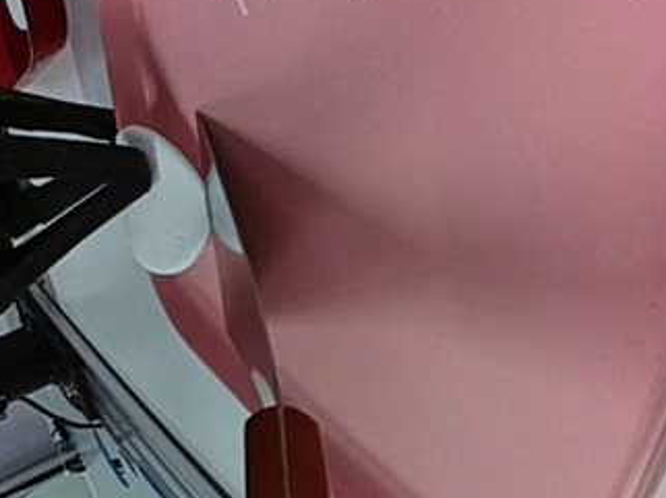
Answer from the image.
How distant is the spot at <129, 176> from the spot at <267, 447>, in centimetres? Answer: Somewhere around 13.8 cm.
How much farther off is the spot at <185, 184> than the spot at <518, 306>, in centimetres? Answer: Something like 10.8 cm.
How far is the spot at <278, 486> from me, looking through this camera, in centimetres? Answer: Somewhere near 11.5 cm.
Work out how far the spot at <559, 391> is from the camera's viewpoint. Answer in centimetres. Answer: Close to 13.6 cm.
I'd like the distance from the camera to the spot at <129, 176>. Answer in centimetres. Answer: That's 23.6 cm.
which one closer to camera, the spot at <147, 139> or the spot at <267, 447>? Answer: Closer: the spot at <267, 447>
